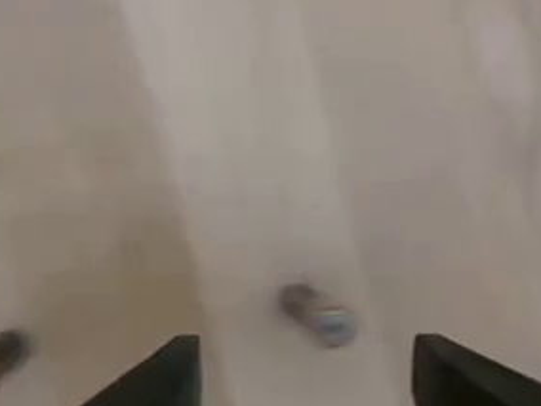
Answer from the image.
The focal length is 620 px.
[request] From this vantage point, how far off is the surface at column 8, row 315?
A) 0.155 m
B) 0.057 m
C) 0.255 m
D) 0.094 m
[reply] A)
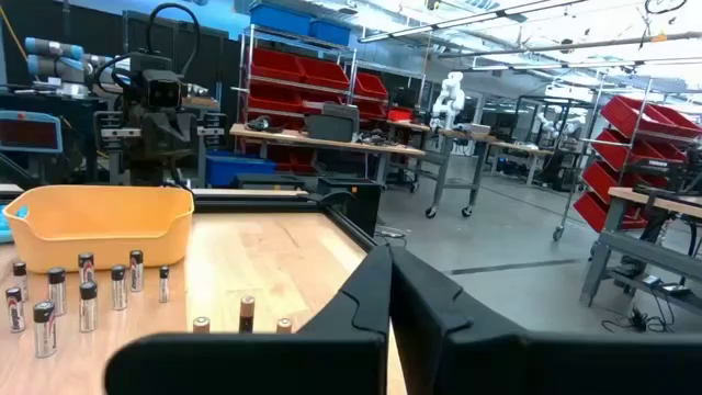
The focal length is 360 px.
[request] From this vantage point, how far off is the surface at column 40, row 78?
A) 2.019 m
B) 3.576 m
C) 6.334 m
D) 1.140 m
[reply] A)
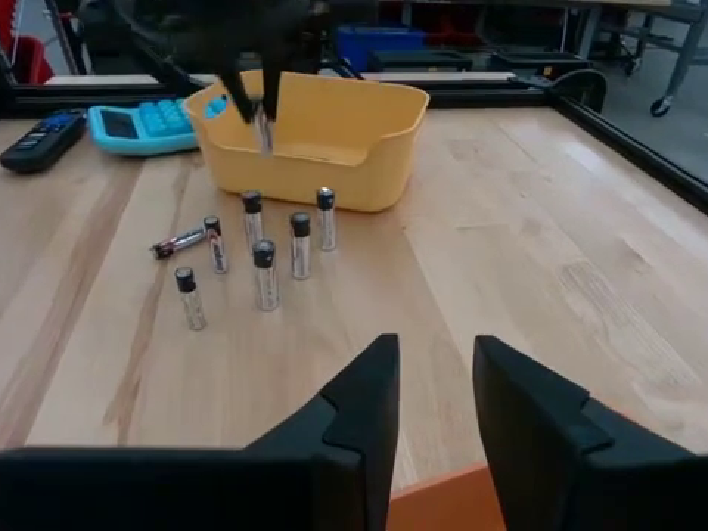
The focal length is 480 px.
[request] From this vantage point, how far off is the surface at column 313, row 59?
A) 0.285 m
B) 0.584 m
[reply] B)
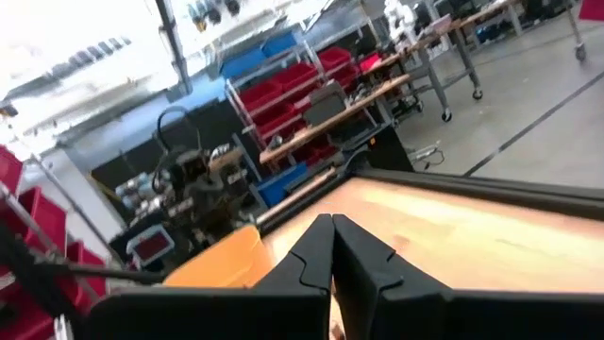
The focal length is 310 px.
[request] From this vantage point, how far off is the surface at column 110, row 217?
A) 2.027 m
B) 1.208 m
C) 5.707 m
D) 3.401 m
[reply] D)
